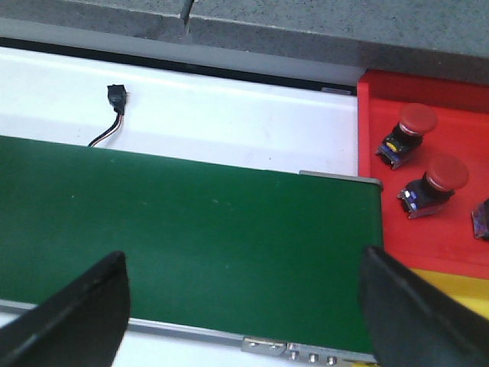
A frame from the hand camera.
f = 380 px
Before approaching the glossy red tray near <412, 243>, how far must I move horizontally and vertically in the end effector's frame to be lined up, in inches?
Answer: right by 6.8, then down by 5.2
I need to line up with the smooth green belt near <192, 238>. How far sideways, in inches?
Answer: left by 1.8
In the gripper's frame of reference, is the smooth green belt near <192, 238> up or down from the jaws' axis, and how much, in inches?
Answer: down by 3.6
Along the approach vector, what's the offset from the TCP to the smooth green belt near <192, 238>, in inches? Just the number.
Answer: 7.2
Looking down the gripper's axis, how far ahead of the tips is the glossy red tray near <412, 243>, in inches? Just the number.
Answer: 9.7
